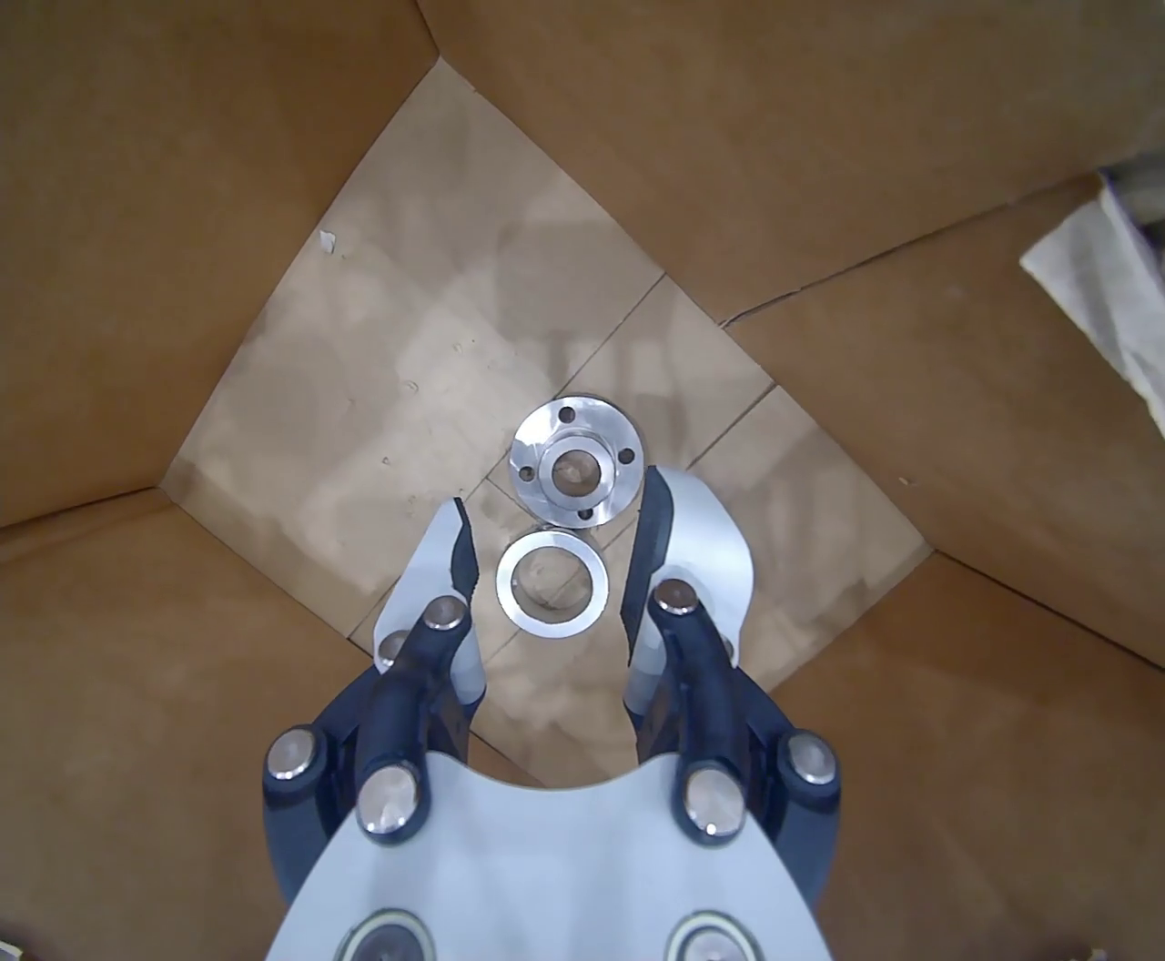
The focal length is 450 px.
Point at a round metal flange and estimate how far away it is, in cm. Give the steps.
Location: (575, 472)
Endpoints: (516, 492), (636, 432)
Size in the image = sqrt((636 - 516)^2 + (492 - 432)^2) = 134 px
Real size: about 5.9 cm
Distance = focal length * real size / size in the image = 450 * 5.9 / 134 = 19.8 cm
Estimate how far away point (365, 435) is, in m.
0.203
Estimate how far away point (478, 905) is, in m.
0.056
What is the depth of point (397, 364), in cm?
19.6
